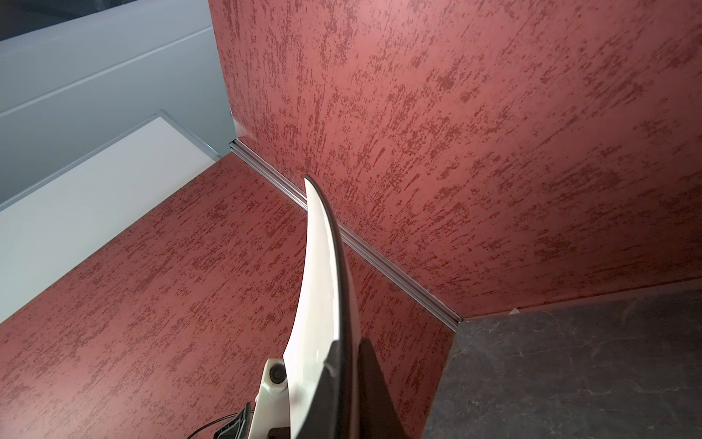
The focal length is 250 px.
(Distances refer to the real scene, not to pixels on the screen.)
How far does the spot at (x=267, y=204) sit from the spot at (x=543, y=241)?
~72.9 centimeters

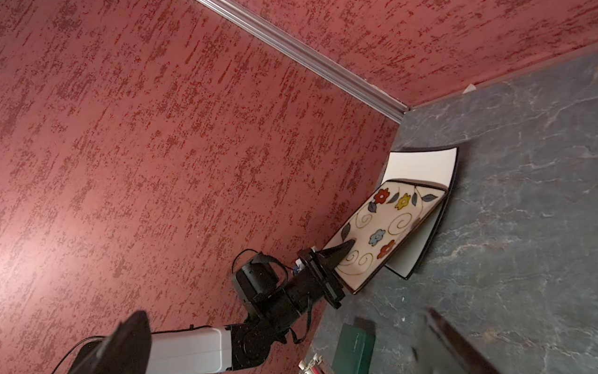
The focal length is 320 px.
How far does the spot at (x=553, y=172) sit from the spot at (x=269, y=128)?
~53.8 centimeters

